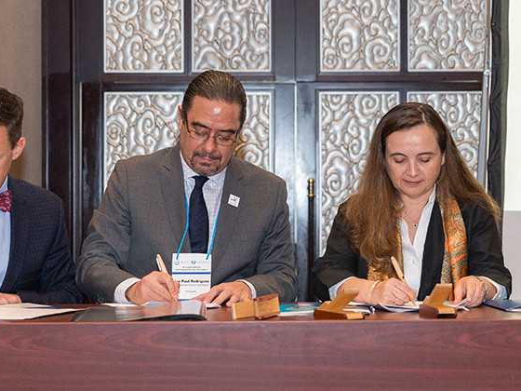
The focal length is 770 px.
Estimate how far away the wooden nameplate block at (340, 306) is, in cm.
185.2
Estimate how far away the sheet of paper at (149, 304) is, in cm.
224.6
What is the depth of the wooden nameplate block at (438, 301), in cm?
191.5
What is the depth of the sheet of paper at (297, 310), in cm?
210.7
